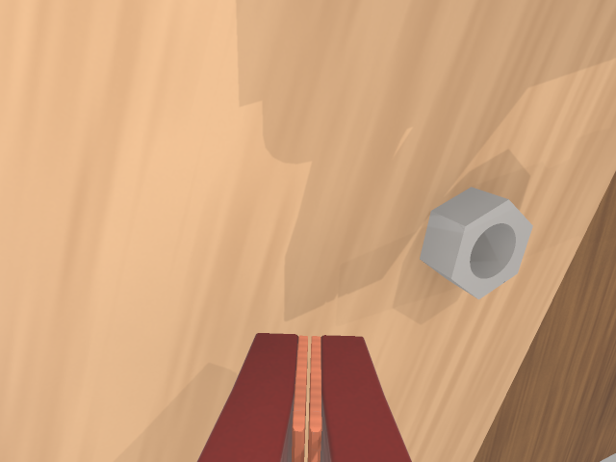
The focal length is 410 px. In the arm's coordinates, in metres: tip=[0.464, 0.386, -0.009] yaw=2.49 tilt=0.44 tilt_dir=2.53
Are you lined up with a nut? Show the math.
Nut: at (461, 234)
Spot straight below the gripper: (279, 325)
Error right in the image ~ 0.044 m
Error up in the image ~ 0.025 m
Image right, in the arm's axes = (cos(yaw), sin(yaw)) = (cos(2.49), sin(2.49)) = (-0.795, 0.606)
Image up, in the arm's axes = (-sin(yaw), cos(yaw)) = (-0.606, -0.795)
Move = error right * image right + error up * image up = 0.044 * (-0.795, 0.606) + 0.025 * (-0.606, -0.795) = (-0.050, 0.007) m
New position = tip + move = (0.464, 0.386) + (-0.050, 0.007) = (0.414, 0.393) m
Distance to move = sqrt((-0.050)**2 + 0.007**2) = 0.050 m
Lined up (within 0.02 m)? 0.050 >= 0.02, so no
